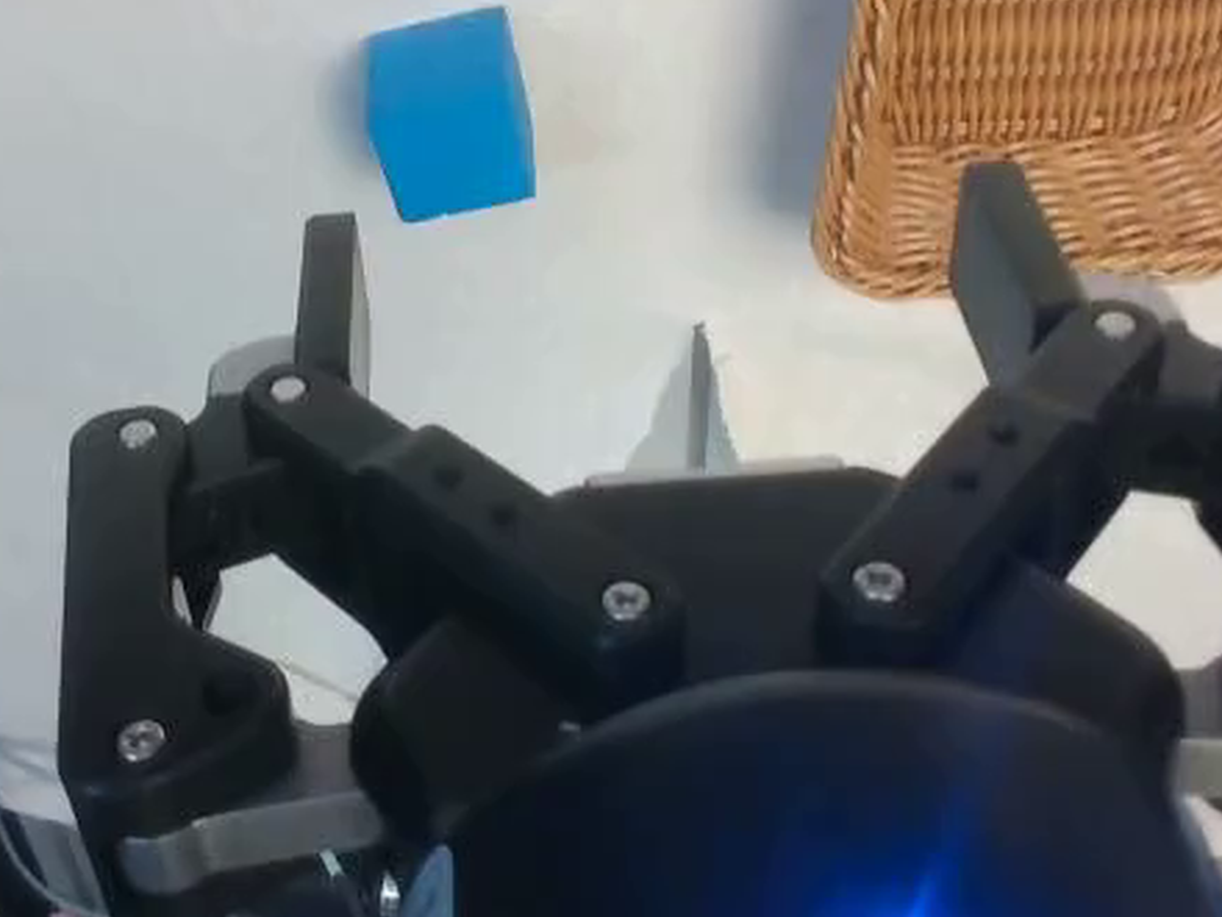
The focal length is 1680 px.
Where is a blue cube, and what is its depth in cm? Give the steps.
Pixel: (451, 126)
Endpoints: (428, 20), (467, 208)
Span in the image = √((467 − 428)² + (208 − 20)²) = 192 px
Physical span ≈ 6.7 cm
Distance from the camera = focal length × physical span / span in the image = 1680 × 6.7 / 192 = 58.6 cm
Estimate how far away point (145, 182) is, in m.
0.653
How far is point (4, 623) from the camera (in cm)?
85.5
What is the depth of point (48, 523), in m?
0.801
